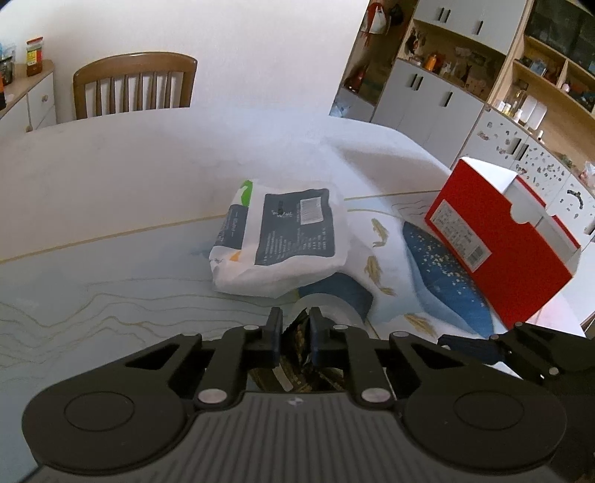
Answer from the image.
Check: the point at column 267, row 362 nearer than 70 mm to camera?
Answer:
no
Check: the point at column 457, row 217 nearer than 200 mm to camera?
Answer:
no
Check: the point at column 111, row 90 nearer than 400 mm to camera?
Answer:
no
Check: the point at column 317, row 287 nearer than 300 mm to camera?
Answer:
yes
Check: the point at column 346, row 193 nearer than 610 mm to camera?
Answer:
yes
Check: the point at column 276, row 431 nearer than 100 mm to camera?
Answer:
yes
